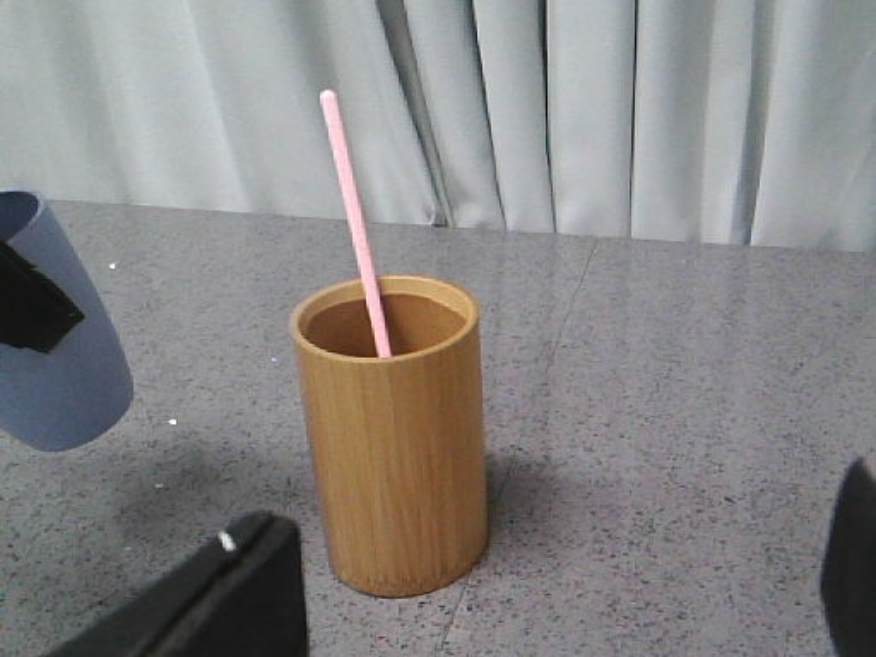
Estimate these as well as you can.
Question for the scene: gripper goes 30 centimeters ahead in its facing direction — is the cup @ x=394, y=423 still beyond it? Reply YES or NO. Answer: NO.
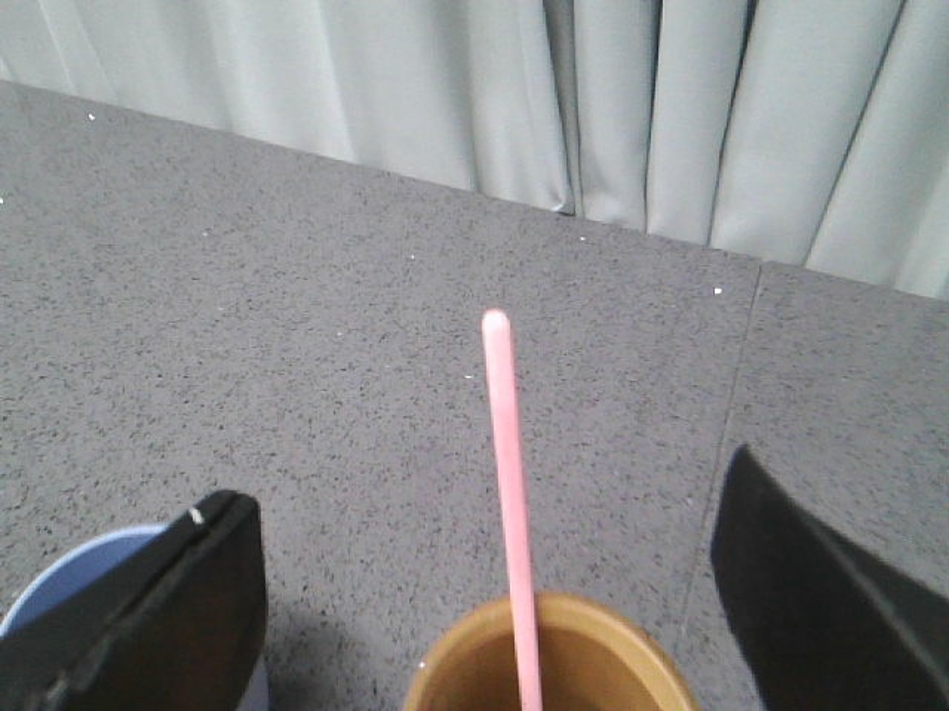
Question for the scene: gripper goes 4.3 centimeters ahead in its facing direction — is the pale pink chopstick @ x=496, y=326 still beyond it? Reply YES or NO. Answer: YES.
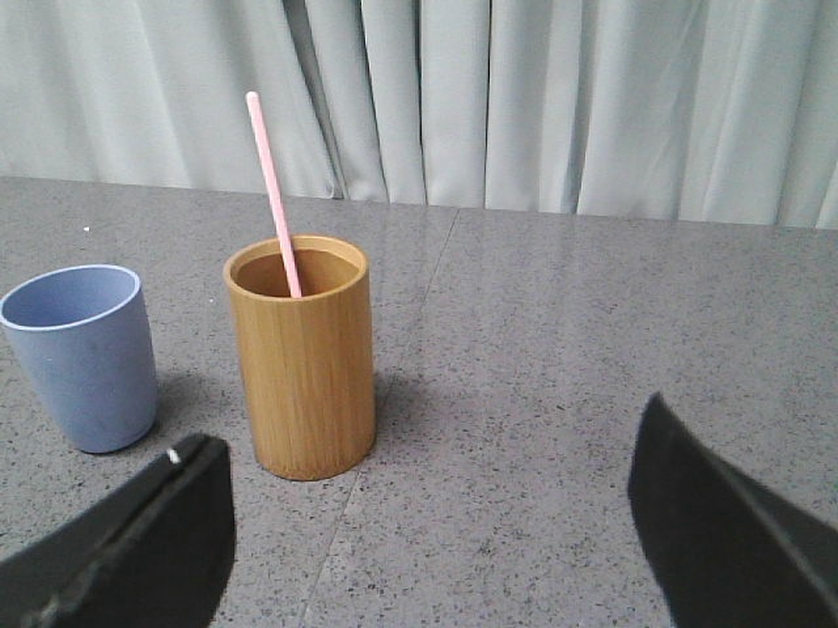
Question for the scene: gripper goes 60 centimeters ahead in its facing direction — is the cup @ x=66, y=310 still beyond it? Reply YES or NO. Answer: NO.
